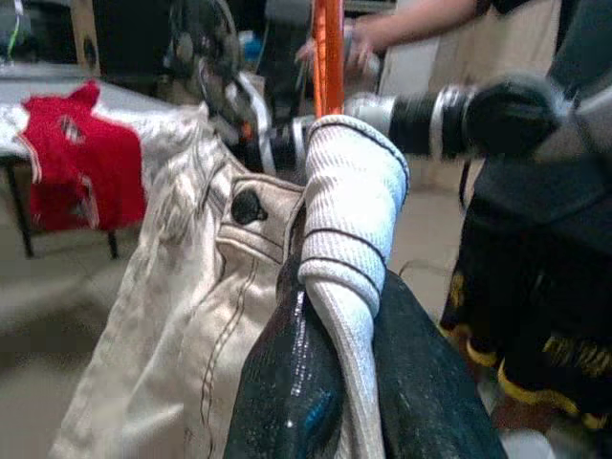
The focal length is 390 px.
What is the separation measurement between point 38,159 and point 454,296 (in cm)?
80.4

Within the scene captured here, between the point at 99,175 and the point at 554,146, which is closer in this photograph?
the point at 554,146

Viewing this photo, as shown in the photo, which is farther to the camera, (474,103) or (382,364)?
(474,103)

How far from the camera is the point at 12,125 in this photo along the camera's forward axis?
0.763 meters

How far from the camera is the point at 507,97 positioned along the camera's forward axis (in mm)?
315

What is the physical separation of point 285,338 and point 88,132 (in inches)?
33.77

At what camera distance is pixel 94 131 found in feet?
2.548

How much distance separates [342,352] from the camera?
6.0 centimetres

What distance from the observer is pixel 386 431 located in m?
0.057

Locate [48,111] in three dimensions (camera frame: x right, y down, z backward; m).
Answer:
(-0.552, -0.250, -0.806)

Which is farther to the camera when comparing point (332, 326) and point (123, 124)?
point (123, 124)

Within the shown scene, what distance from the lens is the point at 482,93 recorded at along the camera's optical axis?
0.328 meters

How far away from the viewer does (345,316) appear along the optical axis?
0.198ft

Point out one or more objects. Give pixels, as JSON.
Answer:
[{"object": "waistband button", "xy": [248, 204]}]

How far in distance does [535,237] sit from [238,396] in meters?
0.571

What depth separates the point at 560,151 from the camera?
32.0 cm

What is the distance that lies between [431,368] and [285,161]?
0.344 metres

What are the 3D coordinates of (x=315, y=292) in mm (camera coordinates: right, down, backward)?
(1, 10, -64)
